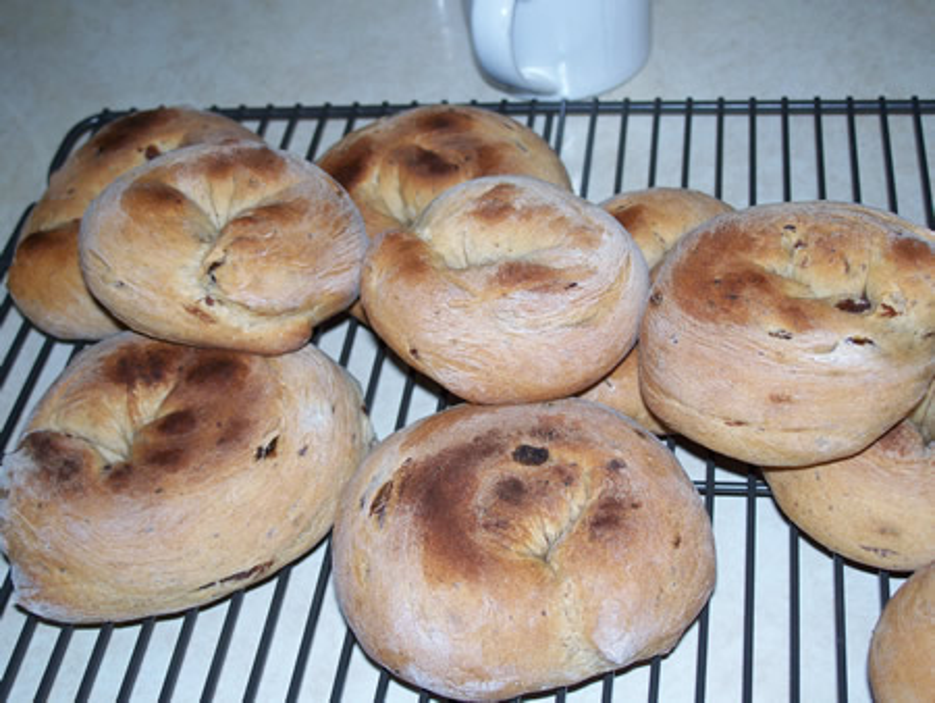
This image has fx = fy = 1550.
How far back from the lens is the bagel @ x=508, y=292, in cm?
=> 52.2 cm.
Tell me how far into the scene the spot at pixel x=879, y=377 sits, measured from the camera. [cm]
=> 49.6 cm.
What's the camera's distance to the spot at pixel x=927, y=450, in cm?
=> 52.2 cm.
